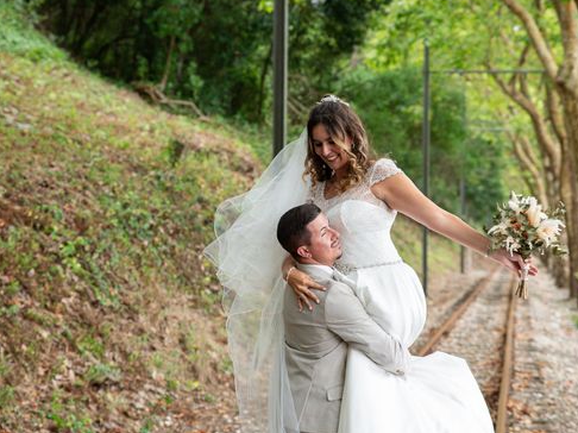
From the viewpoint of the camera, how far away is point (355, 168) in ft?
12.7

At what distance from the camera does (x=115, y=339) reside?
9149 millimetres

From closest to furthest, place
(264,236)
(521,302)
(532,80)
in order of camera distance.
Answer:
1. (264,236)
2. (521,302)
3. (532,80)

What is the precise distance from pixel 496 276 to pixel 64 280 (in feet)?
113

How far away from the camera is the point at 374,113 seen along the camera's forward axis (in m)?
32.5

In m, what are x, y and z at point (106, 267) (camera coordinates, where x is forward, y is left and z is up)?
(10.19, 2.31, -0.64)

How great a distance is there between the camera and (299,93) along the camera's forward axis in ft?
85.1

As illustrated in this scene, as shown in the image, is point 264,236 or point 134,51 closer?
point 264,236

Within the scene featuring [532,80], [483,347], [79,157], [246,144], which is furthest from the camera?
[532,80]

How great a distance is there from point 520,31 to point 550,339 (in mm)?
11103

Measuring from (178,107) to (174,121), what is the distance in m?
3.04

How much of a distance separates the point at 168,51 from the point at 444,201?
20.5 meters

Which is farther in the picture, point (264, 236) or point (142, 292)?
point (142, 292)

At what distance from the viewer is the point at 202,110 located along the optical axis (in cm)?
2321

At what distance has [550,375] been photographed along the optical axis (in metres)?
12.1

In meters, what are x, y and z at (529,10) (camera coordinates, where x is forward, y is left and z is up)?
(22.64, -6.83, 5.85)

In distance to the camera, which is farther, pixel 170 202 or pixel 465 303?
pixel 465 303

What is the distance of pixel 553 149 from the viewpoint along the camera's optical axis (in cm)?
2732

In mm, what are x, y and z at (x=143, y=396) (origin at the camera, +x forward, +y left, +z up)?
(8507, 1535, -1899)

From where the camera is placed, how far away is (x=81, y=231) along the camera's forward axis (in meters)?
10.3

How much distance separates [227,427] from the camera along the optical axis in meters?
8.00

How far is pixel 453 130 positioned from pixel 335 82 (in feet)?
33.1

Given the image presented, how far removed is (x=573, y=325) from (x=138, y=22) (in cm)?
1445
